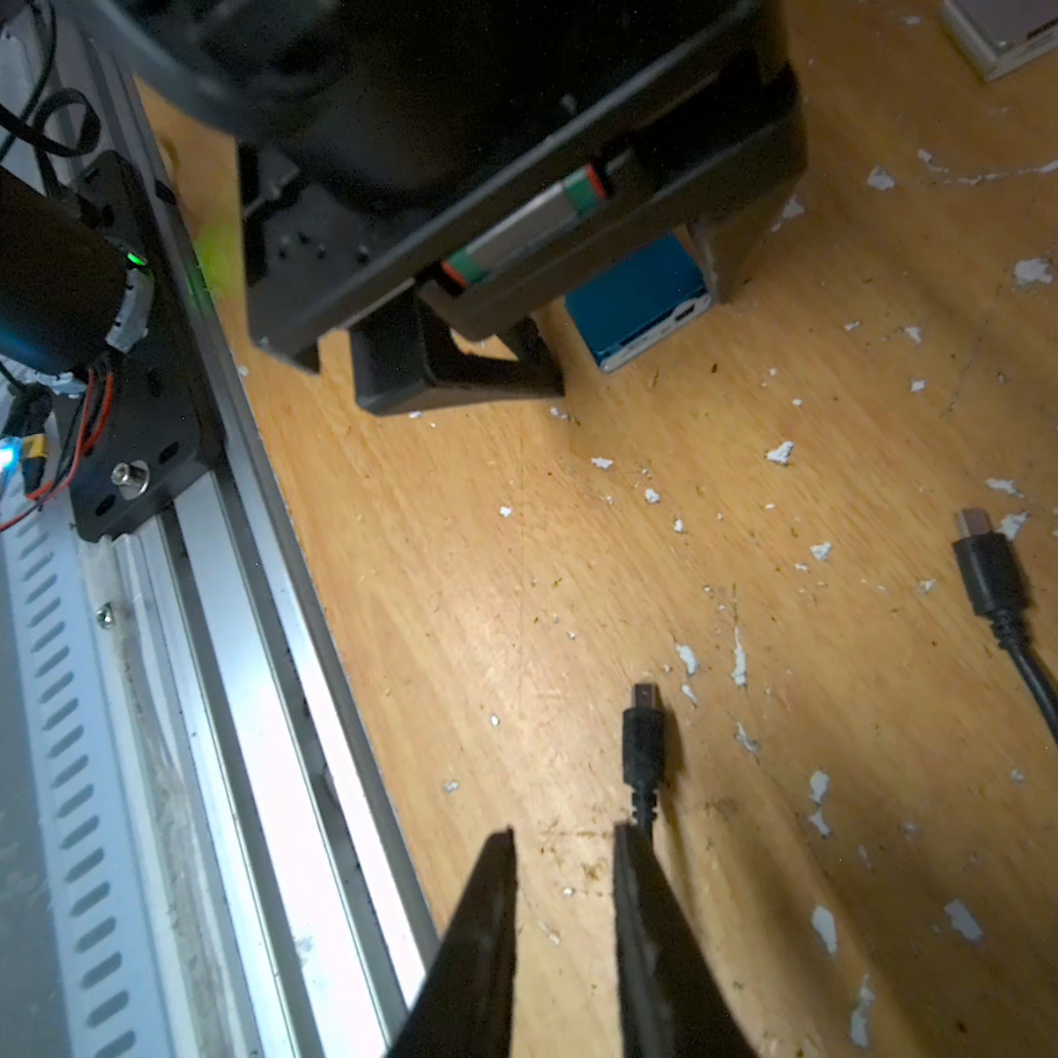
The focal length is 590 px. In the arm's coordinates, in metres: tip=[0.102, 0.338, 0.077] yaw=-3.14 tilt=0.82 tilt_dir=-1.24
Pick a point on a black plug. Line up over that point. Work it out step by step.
Black plug: pixel (646, 718)
Spot straight below the gripper: (551, 861)
Error right in the image ≈ 0.005 m
Error up in the image ≈ 0.022 m
Image right, in the arm's axes = (cos(yaw), sin(yaw)) = (cos(-3.14), sin(-3.14)) = (-1.000, -0.002)
Image up, in the arm's axes = (-sin(yaw), cos(yaw)) = (0.002, -1.000)
Move = error right × image right + error up × image up = 0.005 × (-1.000, -0.002) + 0.022 × (0.002, -1.000) = (-0.005, -0.022) m
New position = tip + move = (0.102, 0.338) + (-0.005, -0.022) = (0.097, 0.316) m
Length of the move = √((-0.005)² + (-0.022)²) = 0.023 m
Already lined up (within 0.02 m)? 0.023 ≥ 0.02, so no
